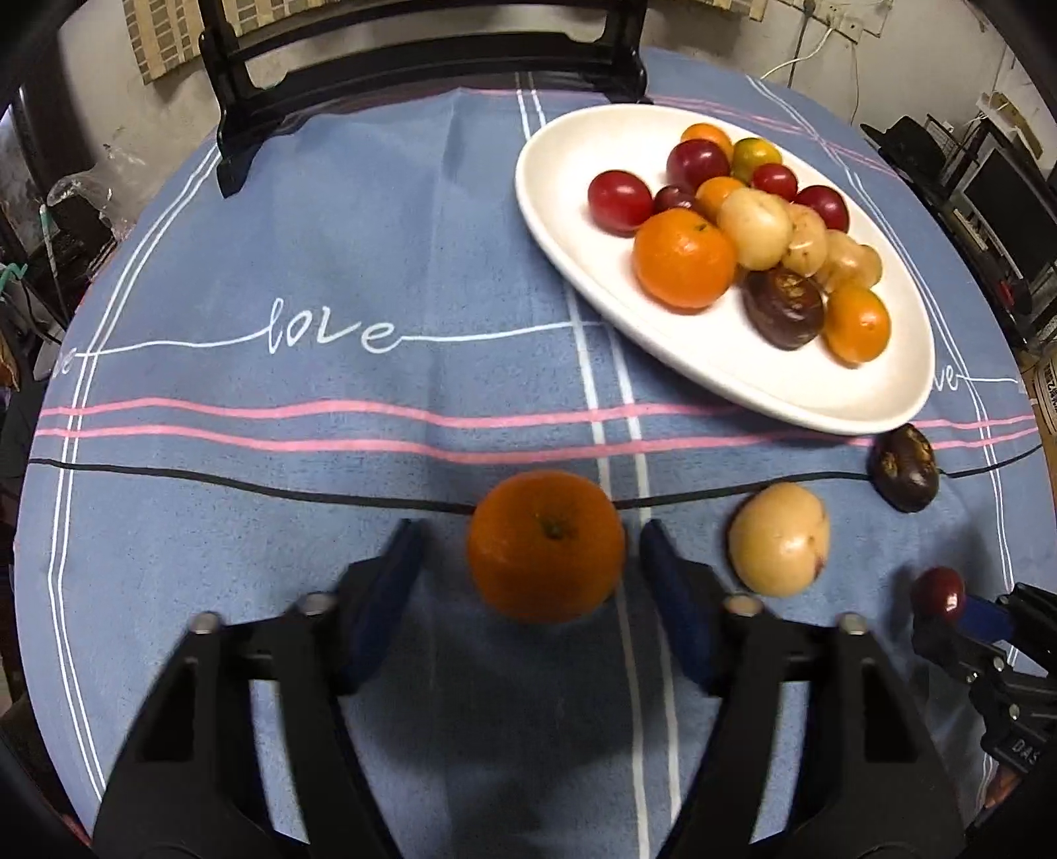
**Question:** A horizontal line sweeps down the photo from the top edge. Which of the cherry tomato at (618, 198) or the large orange mandarin at (545, 544) does it touch first?
**Answer:** The cherry tomato

**Question:** Suppose the picture is rotated 270 degrees counterclockwise. Is the white plate at (713, 347) then in the top or bottom half?
**Answer:** Bottom

**Question:** Seen through the front of a slide of this image, which side holds the white plate at (713, 347), left or right?
**Answer:** Right

